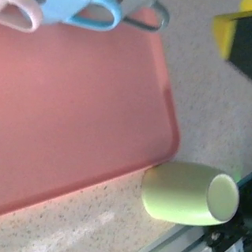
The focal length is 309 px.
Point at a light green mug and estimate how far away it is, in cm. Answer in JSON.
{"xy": [190, 194], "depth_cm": 35.6}
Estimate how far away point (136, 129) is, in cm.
42.6
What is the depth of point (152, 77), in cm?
45.1
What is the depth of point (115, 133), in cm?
40.8
